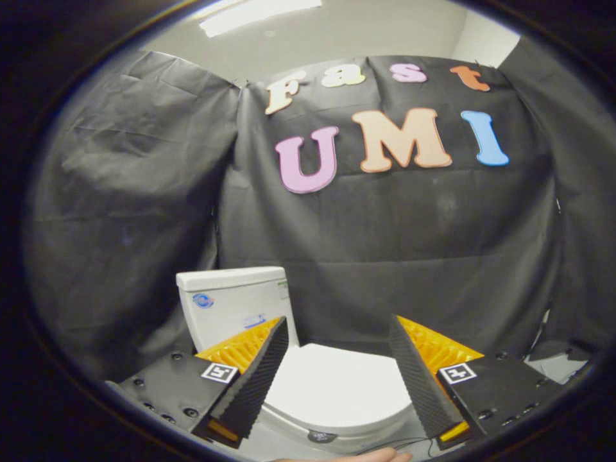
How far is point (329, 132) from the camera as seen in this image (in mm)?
767

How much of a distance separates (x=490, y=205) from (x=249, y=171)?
3.415 feet

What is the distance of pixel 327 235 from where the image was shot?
31.03 inches

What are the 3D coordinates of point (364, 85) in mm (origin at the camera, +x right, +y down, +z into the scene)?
(206, -754, 700)

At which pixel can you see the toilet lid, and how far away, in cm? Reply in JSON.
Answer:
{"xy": [334, 385], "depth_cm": 37.3}

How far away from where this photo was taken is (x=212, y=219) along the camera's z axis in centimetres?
95.3

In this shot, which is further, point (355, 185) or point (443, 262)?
point (355, 185)

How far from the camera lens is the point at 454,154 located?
1.890 ft

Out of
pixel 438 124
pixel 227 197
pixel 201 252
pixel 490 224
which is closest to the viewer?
pixel 490 224

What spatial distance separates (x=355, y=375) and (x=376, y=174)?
734 millimetres

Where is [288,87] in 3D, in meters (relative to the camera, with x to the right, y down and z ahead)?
(-0.152, -0.873, 0.869)

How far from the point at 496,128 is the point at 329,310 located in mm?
1099

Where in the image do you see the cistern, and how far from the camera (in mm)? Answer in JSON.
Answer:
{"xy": [235, 305], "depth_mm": 496}

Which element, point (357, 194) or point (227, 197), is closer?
point (357, 194)

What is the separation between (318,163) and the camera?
0.80 metres

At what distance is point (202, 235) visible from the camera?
876mm

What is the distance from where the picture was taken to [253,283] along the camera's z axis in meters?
0.56

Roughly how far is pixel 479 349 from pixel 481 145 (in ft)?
3.02

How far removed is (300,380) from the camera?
405 millimetres
